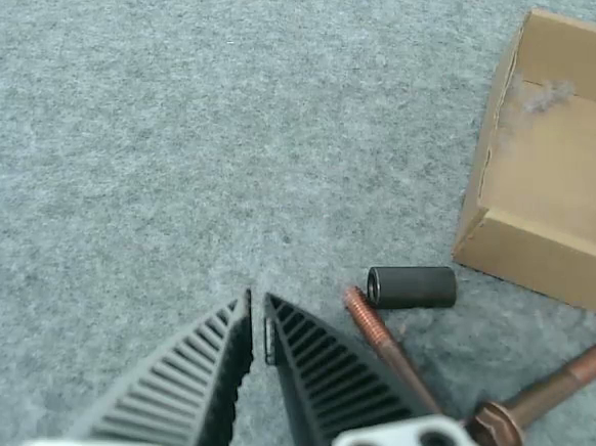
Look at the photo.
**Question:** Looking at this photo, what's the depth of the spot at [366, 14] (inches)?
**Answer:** Approximately 12.1 inches

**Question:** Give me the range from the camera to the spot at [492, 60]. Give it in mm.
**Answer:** Approximately 285 millimetres

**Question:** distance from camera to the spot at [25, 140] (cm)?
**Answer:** Approximately 24.3 centimetres

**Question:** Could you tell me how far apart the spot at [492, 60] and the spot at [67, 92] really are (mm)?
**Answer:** Approximately 251 millimetres

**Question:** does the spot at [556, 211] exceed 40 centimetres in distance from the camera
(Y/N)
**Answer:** N

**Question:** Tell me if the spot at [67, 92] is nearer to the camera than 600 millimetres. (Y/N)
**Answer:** Y

